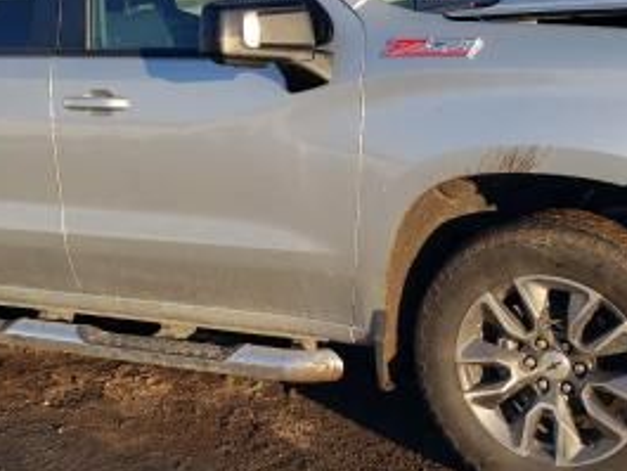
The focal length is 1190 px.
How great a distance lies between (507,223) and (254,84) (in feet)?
3.09

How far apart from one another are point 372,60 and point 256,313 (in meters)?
1.00

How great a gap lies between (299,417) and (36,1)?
1877 mm

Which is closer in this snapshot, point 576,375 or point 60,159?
point 576,375

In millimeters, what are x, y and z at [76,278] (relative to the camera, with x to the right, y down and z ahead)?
(-891, 160, 4469)

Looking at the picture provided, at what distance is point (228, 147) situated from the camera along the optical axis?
12.9 ft

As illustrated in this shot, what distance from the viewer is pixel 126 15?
426cm

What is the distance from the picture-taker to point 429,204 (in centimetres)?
371

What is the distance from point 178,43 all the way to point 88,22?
41 centimetres

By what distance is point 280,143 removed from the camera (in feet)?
12.6

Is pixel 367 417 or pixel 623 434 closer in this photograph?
pixel 623 434

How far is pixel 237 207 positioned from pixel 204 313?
48 centimetres

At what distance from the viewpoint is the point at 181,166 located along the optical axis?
4043 millimetres

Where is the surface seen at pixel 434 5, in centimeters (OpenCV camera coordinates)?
(40, -76, 394)

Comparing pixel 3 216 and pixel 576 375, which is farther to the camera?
pixel 3 216

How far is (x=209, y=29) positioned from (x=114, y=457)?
1.67m

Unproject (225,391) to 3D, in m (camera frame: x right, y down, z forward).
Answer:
(-0.36, 0.64, 4.93)

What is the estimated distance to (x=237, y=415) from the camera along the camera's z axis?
4.68m

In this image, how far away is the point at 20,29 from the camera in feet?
14.7

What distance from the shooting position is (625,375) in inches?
139

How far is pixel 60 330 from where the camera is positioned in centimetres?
444
